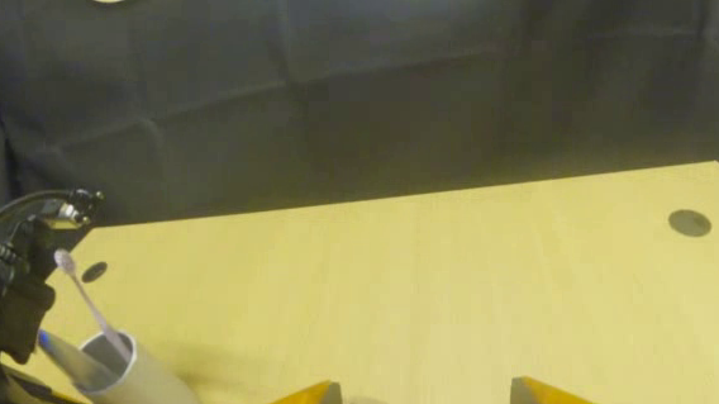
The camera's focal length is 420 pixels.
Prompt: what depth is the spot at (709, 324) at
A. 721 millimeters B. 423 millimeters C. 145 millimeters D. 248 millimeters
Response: D

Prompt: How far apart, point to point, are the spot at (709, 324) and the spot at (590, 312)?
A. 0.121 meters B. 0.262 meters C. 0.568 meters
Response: A

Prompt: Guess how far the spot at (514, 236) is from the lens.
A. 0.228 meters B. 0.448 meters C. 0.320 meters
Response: B

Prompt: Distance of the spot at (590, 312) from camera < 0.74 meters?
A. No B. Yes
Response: B

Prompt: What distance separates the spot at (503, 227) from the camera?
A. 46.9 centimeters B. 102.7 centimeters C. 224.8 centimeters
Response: A

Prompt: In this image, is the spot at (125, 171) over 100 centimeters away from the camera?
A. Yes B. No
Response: B

